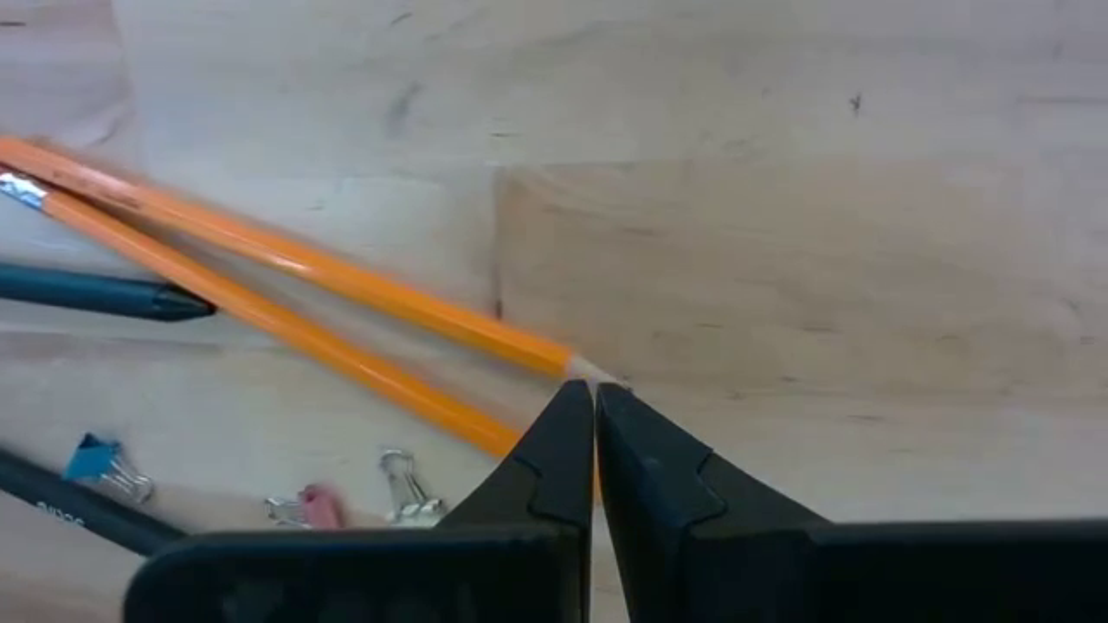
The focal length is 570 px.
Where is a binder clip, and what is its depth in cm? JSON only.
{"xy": [97, 468], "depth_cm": 17.1}
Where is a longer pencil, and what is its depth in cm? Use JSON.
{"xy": [239, 301], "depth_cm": 13.8}
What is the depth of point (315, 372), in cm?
14.3
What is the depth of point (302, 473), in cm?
15.3
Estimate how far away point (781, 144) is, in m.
0.100
